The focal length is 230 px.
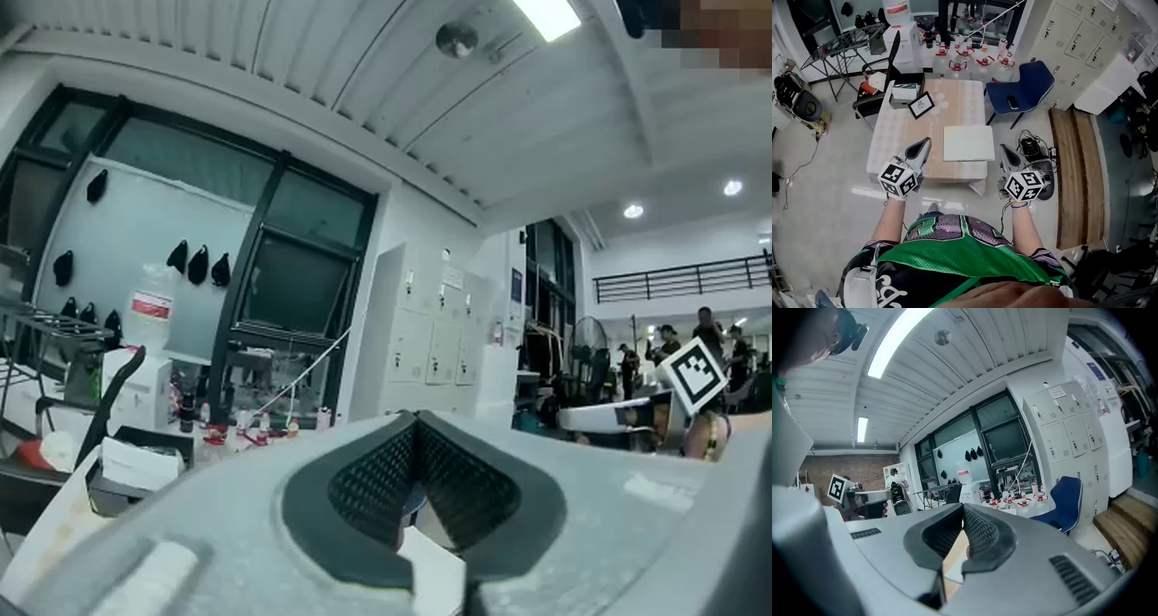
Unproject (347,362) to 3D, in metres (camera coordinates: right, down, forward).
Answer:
(-0.314, 0.449, 1.903)

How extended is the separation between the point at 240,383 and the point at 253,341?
1.293 feet

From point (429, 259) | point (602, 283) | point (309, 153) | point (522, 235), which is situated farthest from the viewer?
point (602, 283)

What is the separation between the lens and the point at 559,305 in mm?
4544

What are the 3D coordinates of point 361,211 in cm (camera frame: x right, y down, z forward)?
(-26.8, -101.4, 235.2)

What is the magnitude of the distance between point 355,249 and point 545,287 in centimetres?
409.8

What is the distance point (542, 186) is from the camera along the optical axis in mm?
1906

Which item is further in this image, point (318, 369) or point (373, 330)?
point (318, 369)

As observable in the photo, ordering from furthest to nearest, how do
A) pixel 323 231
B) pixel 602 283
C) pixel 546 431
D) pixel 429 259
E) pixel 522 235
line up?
pixel 602 283 → pixel 522 235 → pixel 546 431 → pixel 323 231 → pixel 429 259

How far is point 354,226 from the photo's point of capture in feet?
7.619

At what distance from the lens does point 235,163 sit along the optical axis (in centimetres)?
171.0

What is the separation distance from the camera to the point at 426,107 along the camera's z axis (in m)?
1.459

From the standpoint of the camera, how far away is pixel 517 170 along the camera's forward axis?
1815 mm

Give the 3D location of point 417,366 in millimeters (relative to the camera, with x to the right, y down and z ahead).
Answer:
(203, 384, 1503)

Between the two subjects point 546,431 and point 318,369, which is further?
point 546,431

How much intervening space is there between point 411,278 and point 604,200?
1.883m

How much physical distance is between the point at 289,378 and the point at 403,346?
1107mm

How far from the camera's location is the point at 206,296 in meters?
1.579

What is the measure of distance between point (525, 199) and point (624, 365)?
5235 mm

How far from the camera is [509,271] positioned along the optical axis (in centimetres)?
291.9

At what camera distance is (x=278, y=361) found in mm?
1879

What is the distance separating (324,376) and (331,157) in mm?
1982

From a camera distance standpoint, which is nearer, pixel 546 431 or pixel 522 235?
pixel 546 431
